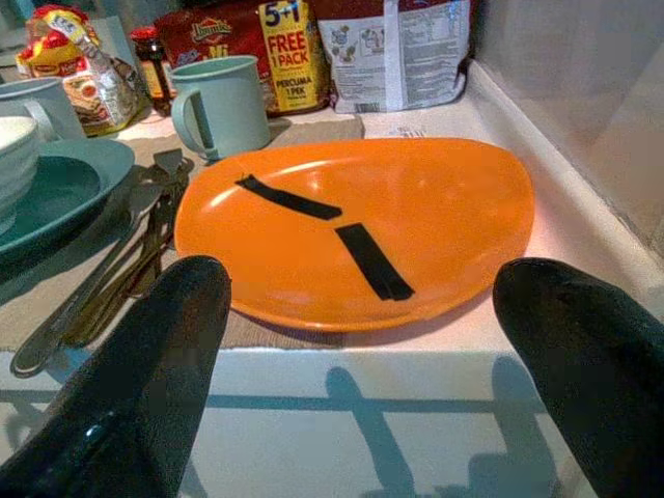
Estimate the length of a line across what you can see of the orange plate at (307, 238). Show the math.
Physical size ≈ 19.9 cm
Endpoints: (177, 248), (531, 223)
Size in the image = √((531 − 177)² + (248 − 223)²) = 355 px
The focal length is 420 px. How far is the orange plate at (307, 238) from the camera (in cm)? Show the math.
Distance = focal length × physical size ÷ size in the image = 420 × 19.9 ÷ 355 = 23.5 cm
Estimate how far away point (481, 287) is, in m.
0.190
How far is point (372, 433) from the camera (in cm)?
23.9
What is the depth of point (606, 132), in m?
0.185
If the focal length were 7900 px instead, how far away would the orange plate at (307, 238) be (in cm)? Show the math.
Distance = focal length × physical size ÷ size in the image = 7900 × 19.9 ÷ 355 = 442.8 cm
